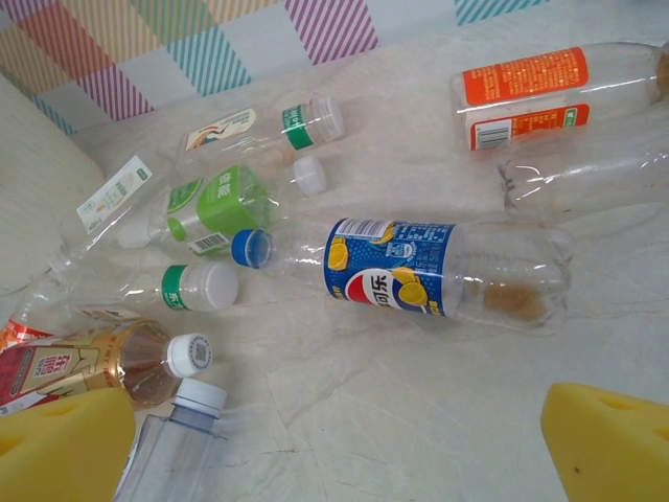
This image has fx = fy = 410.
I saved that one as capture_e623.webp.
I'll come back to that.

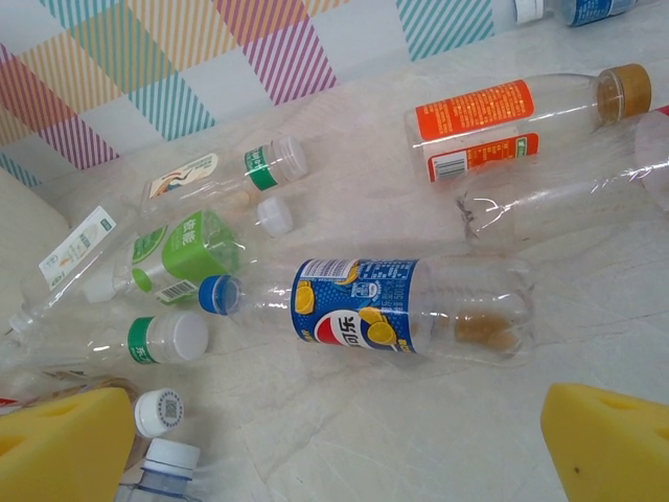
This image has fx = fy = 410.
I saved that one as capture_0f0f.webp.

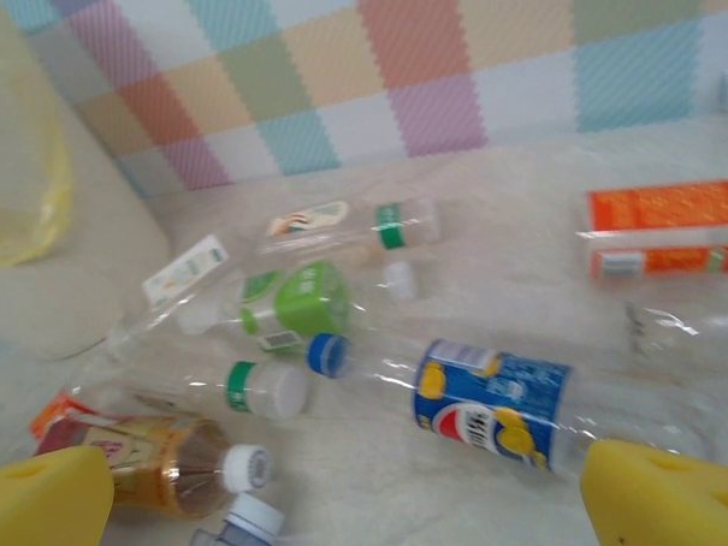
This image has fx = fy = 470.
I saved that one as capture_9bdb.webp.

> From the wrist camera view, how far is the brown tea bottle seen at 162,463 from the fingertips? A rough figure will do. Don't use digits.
Twenty-four centimetres
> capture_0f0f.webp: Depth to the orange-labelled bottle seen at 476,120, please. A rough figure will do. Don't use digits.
Twenty-eight centimetres
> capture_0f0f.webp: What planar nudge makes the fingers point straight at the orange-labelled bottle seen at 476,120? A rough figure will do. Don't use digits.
Ten centimetres to the right and three centimetres up
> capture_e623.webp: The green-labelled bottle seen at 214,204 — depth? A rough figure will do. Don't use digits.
Thirty-four centimetres
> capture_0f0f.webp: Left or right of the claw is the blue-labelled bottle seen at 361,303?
Right
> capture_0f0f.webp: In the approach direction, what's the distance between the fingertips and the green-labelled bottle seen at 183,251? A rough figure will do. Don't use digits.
Twenty-three centimetres
